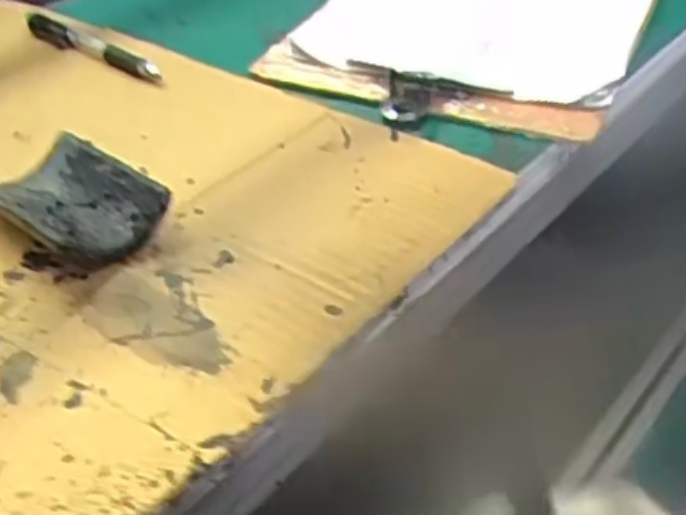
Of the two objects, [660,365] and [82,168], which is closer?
[82,168]

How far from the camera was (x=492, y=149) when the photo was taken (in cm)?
56.9

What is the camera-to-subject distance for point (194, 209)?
512mm

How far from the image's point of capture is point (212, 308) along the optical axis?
43.5 centimetres

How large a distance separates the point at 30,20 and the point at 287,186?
34.8 cm

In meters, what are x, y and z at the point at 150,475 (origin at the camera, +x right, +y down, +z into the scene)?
(-0.071, 0.080, 0.349)

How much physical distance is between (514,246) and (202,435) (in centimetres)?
24.1

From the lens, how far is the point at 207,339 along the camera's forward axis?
418 mm

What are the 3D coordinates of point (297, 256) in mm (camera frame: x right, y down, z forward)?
(-23, 0, 468)

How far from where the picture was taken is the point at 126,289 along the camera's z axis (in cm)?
45.4

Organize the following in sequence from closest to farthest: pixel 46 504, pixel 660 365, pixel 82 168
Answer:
1. pixel 46 504
2. pixel 82 168
3. pixel 660 365

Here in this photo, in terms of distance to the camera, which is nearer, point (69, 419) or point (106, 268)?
point (69, 419)

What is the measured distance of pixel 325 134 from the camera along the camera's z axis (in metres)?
0.588

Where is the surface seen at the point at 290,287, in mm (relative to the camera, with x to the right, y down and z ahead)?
(-25, 14, 448)

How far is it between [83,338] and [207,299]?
0.192 feet

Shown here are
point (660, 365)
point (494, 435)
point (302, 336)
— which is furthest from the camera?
point (660, 365)

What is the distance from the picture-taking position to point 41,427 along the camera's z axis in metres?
0.374

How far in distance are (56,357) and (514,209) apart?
0.820 ft

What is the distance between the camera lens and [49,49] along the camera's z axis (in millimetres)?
739

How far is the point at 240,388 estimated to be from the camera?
39.3cm

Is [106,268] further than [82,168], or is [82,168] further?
[82,168]

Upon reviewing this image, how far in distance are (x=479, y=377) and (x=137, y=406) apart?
0.425 m
